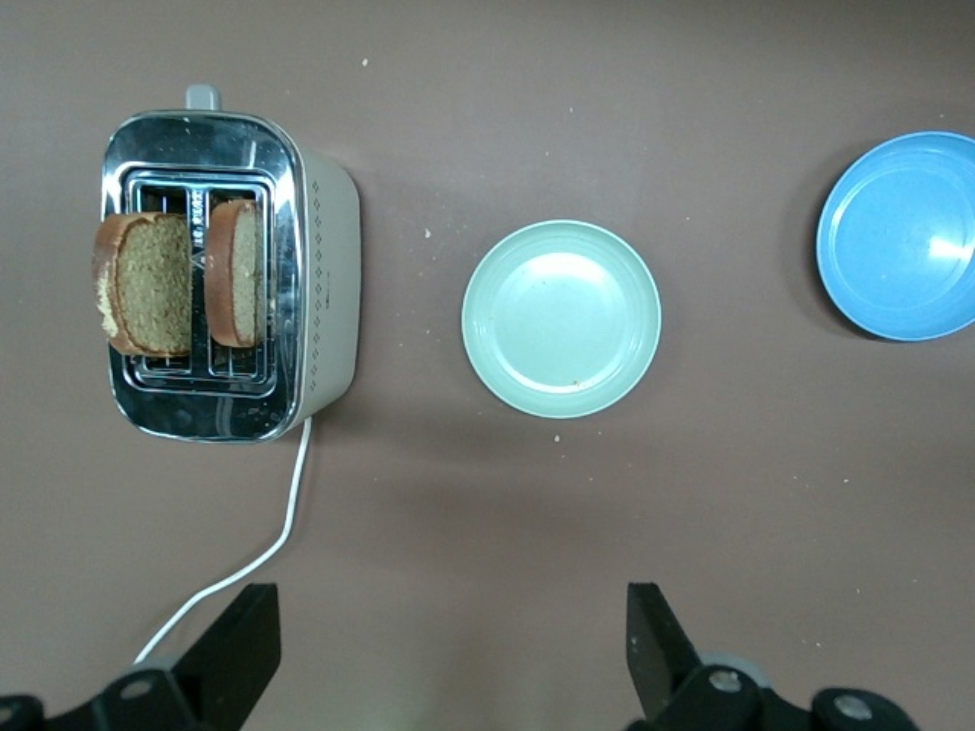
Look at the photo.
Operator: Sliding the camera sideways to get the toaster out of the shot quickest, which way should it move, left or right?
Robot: Right
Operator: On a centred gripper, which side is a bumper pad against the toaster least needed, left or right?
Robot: Right
